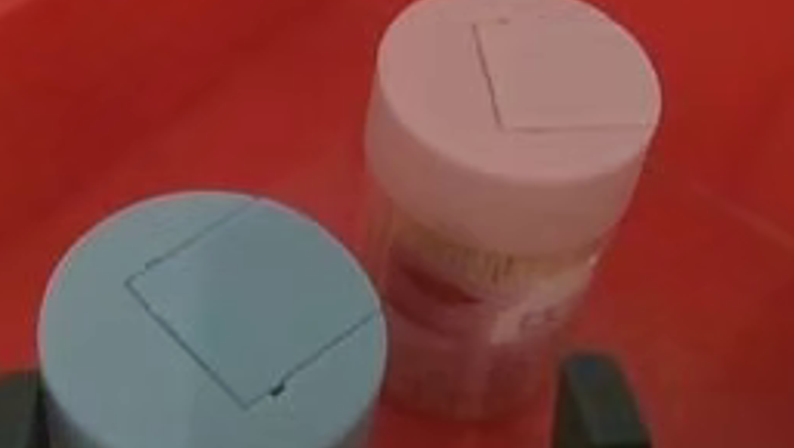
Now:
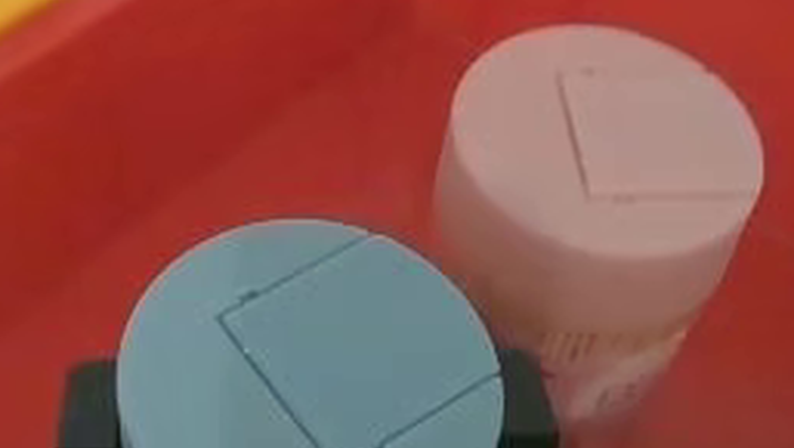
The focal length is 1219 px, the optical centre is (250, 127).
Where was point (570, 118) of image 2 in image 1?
[482, 61]
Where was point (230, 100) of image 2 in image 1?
[176, 67]
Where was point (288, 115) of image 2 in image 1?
[233, 83]
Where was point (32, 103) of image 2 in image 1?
out of view
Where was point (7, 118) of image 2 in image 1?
out of view
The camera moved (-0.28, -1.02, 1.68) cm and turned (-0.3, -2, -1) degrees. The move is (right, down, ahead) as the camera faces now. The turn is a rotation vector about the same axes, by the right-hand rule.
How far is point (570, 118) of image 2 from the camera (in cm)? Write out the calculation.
Same point in image 1: (482, 61)
Lens distortion: small
Corrected for the turn = (482, 61) rotated by (0.3, 2, 1) degrees = (528, 59)
Shift in y = 59 − 118 = -59 px
Pixels from centre = 59 − 127 = -68 px
Depth = (focal length × move down − pixels from centre × move ahead) ÷ shift = (1219 × (-1.02) − (-68) × 1.68) ÷ (-59) = (-1243.38 − (-114.24)) ÷ (-59) = -1129.14 ÷ (-59) = 19.1 cm
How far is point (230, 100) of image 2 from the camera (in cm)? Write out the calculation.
Same point in image 1: (176, 67)
Lens distortion: small
Corrected for the turn = (176, 67) rotated by (0.3, 2, 1) degrees = (220, 60)
Shift in y = 60 − 100 = -40 px
Pixels from centre = 60 − 127 = -67 px
Depth = (focal length × move down − pixels from centre × move ahead) ÷ shift = (1219 × (-1.02) − (-67) × 1.68) ÷ (-40) = (-1243.38 − (-112.56)) ÷ (-40) = -1130.82 ÷ (-40) = 28.3 cm
